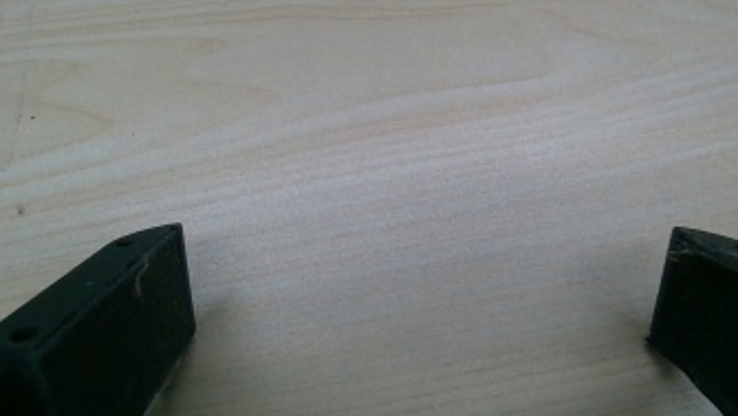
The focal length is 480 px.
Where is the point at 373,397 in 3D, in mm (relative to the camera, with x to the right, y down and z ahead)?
(1, 42, 104)

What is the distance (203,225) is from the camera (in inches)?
4.80

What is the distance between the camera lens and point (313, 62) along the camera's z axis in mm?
145

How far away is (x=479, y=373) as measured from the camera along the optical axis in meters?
0.105

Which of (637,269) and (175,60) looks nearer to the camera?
(637,269)

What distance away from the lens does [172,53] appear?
0.486 ft

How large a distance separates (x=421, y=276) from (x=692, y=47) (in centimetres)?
11.2

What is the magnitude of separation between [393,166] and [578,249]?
5.1 cm

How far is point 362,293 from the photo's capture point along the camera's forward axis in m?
0.114

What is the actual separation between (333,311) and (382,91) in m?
0.065

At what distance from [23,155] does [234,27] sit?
7.0 centimetres

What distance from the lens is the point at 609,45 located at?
0.145 m

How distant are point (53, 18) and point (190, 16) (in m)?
0.044

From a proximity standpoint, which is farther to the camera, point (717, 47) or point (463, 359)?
point (717, 47)

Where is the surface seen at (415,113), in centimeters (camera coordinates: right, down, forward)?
(1.3, -2.7, 13.5)

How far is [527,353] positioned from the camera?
106 mm

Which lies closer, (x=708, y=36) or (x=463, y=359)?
(x=463, y=359)

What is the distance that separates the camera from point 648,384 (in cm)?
8.6

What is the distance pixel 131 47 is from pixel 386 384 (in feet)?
0.413

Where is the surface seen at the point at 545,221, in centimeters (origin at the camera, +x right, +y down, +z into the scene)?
(4.5, 0.3, 12.1)

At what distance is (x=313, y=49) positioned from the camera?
14.7 cm
